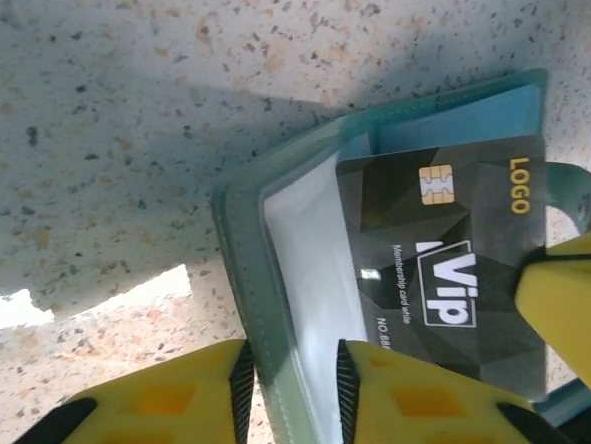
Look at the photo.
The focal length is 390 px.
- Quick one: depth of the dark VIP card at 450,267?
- Looks like 4.4 in.
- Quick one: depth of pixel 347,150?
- Looks like 4.7 in.
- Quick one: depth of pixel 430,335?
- Looks like 4.7 in.
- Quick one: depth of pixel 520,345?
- Looks like 4.5 in.
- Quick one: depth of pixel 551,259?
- Looks like 4.2 in.
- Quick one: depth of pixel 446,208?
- Looks like 4.2 in.
